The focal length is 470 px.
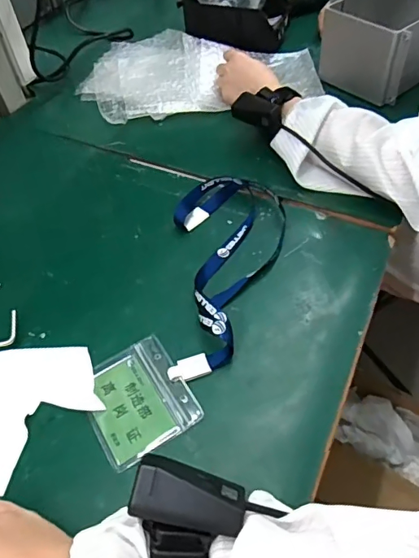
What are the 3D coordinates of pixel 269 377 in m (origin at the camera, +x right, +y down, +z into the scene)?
(0.055, 0.090, 0.428)

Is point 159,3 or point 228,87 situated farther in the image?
point 159,3

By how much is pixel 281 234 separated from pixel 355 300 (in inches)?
4.46

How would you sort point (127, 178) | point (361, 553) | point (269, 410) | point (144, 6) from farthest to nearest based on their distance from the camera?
point (144, 6), point (127, 178), point (269, 410), point (361, 553)

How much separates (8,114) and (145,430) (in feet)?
1.765

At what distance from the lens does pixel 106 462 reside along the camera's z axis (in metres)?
0.391

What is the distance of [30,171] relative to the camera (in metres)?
0.630

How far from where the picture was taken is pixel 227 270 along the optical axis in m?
0.500

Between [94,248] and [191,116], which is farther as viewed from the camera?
[191,116]

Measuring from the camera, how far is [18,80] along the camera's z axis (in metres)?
0.693

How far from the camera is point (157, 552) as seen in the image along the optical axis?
0.284 m

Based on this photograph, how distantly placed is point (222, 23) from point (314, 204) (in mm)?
396

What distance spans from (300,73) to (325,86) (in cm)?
4.8

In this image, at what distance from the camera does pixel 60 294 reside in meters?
0.502

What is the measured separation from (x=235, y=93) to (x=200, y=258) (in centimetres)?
28.2

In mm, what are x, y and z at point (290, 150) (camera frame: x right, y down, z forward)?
(99, -156, 562)

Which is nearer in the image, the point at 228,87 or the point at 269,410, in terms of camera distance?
the point at 269,410

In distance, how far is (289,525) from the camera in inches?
11.71

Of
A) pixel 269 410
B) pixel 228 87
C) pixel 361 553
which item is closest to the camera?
pixel 361 553

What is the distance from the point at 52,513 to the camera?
373mm

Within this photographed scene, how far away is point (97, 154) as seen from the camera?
0.637 meters

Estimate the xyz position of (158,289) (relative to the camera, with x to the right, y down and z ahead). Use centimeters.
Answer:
(-5.3, 1.1, 49.2)

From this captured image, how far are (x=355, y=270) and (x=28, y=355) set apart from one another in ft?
1.104
